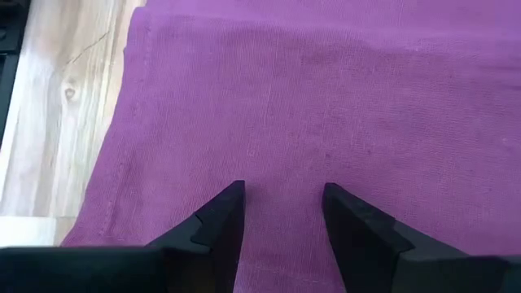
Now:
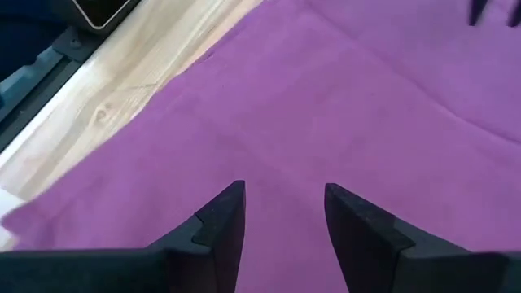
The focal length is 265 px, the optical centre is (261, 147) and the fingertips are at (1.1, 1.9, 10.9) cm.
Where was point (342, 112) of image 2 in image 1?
out of view
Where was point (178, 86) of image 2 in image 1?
[144, 18]
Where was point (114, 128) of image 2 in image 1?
[91, 101]
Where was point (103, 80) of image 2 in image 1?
[51, 57]
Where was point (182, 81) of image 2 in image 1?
[146, 12]
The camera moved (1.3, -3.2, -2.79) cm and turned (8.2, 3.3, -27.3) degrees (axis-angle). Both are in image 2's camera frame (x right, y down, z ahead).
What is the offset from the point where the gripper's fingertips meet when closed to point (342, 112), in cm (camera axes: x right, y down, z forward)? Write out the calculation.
In image 1: out of view, so can't triangulate
Depth by eye ≈ 17.3 cm
Right of the camera = (x - centre x) · depth / focal length = (342 - 261) · 17.3 / 265 = 5.3 cm
Down from the camera = (y - centre y) · depth / focal length = (112 - 147) · 17.3 / 265 = -2.3 cm
From the fingertips = (right, down, depth) - fingertips = (5.3, -2.3, 17.3) - (1.1, 1.9, 10.9) = (4.2, -4.2, 6.4) cm
Would closing now pinch that exact spot? no
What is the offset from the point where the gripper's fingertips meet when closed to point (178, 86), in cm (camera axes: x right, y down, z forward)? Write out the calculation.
In image 1: (144, 18)
Lens distortion: small
Corrected for the turn = (144, 18) rotated by (-8.2, -3.3, 27.3) degrees = (196, 19)
Parallax in y = 19 - 86 = -67 px
Pixels from centre = 19 - 147 = -128 px
Depth = (focal length · move down - pixels from centre · move ahead) / parallax = (265 · (-3.2) - (-128) · (-2.79)) / (-67) = (-848 - 357.12) / (-67) = -1205.12 / (-67) = 18.0 cm
Right of the camera = (x - centre x) · depth / focal length = (178 - 261) · 18.0 / 265 = -5.6 cm
Down from the camera = (y - centre y) · depth / focal length = (86 - 147) · 18.0 / 265 = -4.1 cm
From the fingertips = (right, down, depth) - fingertips = (-5.6, -4.1, 18.0) - (1.1, 1.9, 10.9) = (-6.7, -6.0, 7.1) cm
Would closing now pinch that exact spot? no
